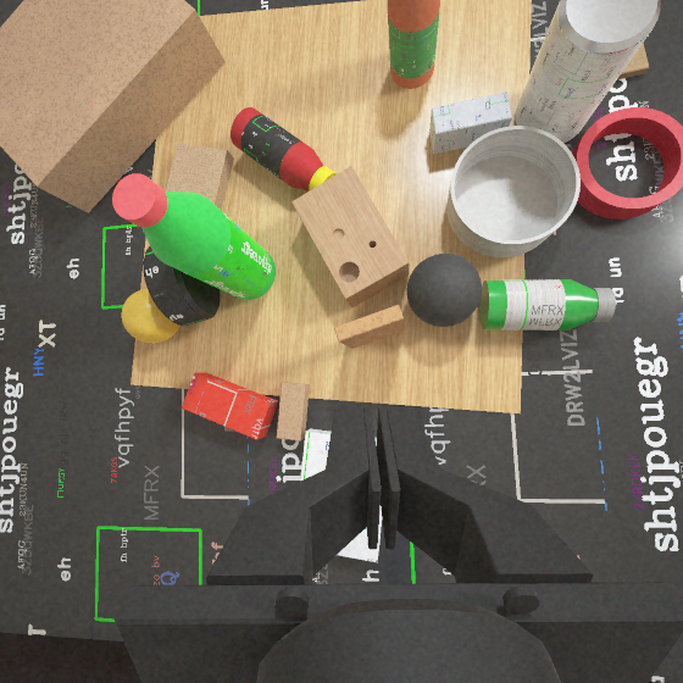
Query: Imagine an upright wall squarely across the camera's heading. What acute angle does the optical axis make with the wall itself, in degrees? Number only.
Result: 11
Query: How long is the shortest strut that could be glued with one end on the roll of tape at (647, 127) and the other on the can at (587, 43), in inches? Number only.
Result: 0.2
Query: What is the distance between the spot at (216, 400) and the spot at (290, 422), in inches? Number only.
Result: 3.1
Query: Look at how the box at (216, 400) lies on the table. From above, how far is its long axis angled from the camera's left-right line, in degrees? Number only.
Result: 20
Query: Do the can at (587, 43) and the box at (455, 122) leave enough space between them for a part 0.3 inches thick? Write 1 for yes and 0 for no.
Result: 1
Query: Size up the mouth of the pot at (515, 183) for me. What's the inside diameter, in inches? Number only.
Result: 4.0
